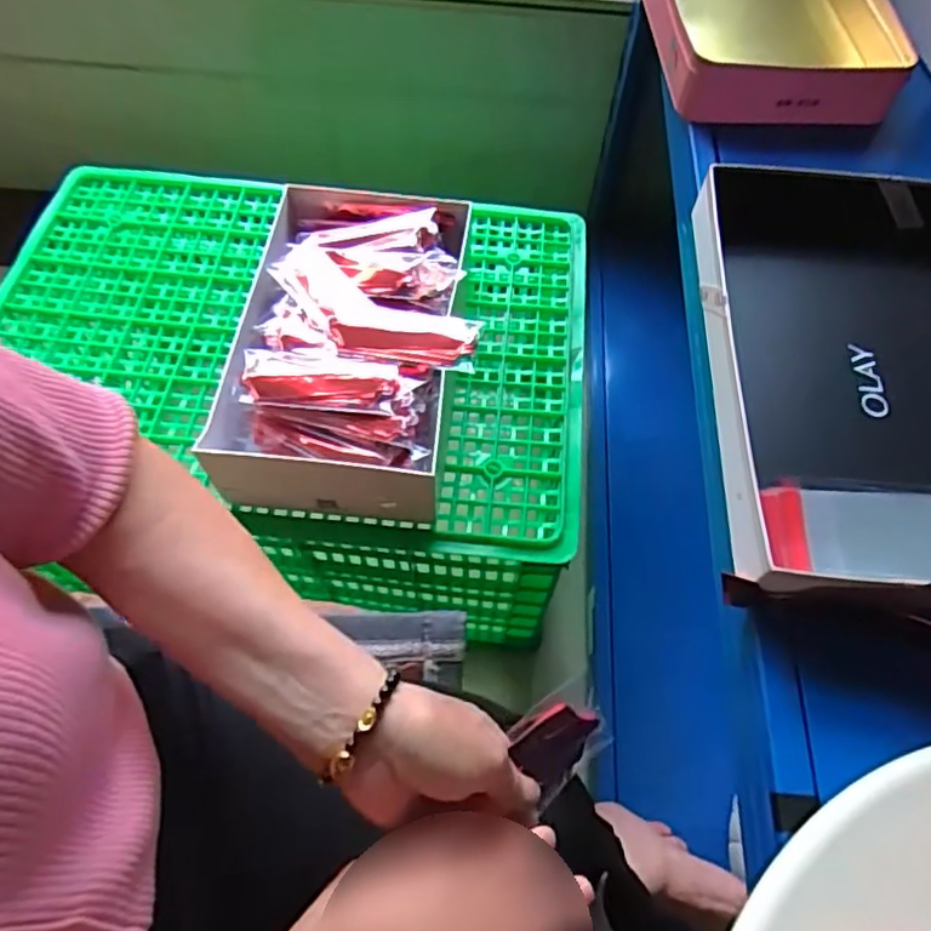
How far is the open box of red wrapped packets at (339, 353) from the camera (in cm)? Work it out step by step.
Edge pixels: (382, 193), (305, 512)
Physical size ~ 32.9 cm
Size in the image = sqrt((382 - 305)**2 + (512 - 193)**2) = 328 px
Focal length ~ 700 px
Depth = focal length * physical size / size in the image = 700 * 32.9 / 328 = 70.2 cm
